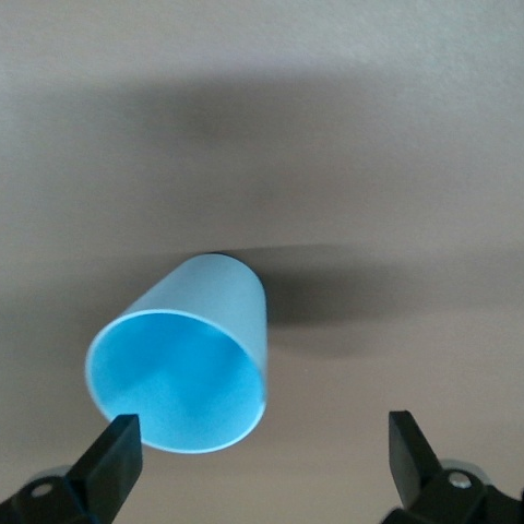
The separation between the fingertips and the blue cup measures 9.3 centimeters.
